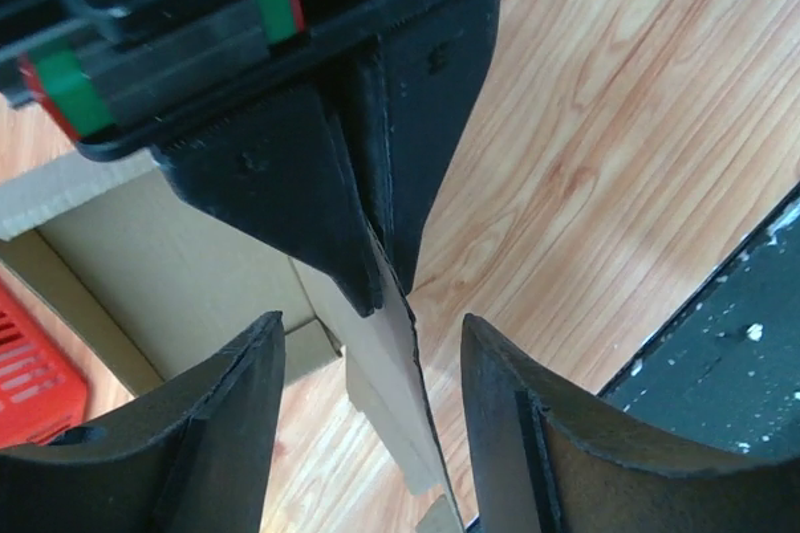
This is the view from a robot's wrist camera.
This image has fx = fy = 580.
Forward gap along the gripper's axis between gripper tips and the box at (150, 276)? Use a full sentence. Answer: The box at (150, 276) lies ahead of the gripper tips, along the gripper axis, by 1.8 inches.
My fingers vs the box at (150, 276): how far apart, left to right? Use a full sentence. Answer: The lateral shift required before the jaws line up with the box at (150, 276) is 3.3 inches to the left.
